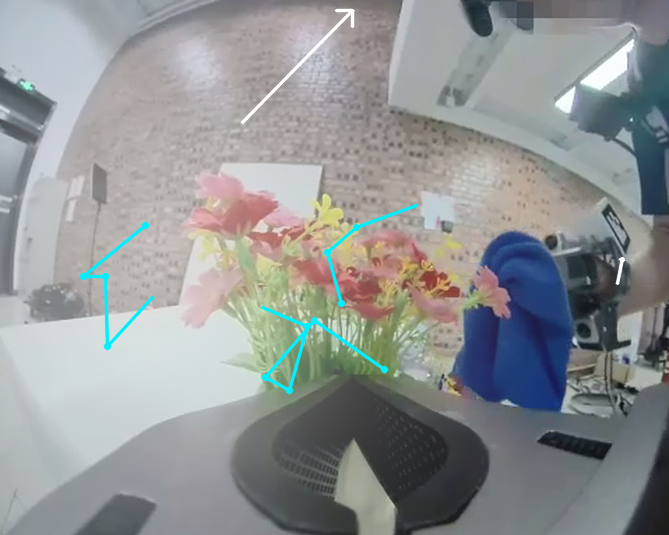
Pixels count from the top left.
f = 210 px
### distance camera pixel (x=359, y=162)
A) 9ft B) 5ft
B)

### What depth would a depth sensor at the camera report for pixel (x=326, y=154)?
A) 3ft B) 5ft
B)

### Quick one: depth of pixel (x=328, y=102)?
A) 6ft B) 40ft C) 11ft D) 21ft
A)

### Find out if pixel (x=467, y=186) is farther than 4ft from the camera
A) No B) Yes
B)

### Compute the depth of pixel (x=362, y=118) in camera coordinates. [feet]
6ft

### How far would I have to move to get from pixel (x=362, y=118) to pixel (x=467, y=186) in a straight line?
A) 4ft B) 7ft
A)

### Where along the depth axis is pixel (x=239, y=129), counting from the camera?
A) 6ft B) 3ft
A)

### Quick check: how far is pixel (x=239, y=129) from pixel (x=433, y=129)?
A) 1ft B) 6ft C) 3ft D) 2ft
B)

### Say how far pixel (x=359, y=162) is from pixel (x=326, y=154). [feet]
1ft

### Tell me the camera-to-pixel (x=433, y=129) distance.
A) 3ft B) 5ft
B)

